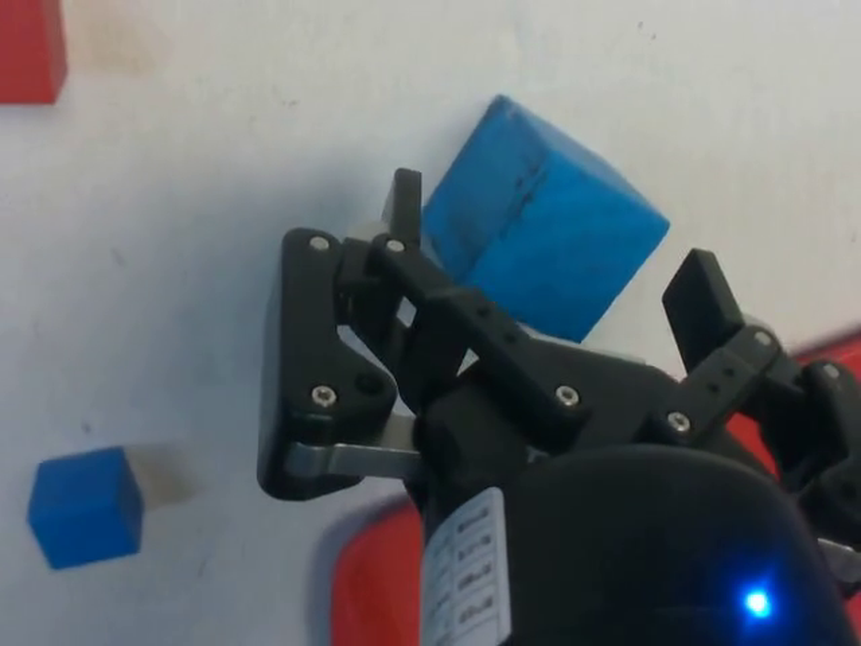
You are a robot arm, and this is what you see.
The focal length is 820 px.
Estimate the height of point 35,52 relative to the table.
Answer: 2.9 cm
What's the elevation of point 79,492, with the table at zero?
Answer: 2.0 cm
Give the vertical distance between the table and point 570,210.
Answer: 5.2 cm
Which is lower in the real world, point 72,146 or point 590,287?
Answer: point 72,146
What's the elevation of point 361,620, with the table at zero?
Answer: 2.1 cm
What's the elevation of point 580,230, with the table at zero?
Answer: 5.2 cm
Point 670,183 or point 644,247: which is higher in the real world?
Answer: point 644,247
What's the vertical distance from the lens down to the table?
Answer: 24.9 cm
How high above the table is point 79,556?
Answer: 2.8 cm
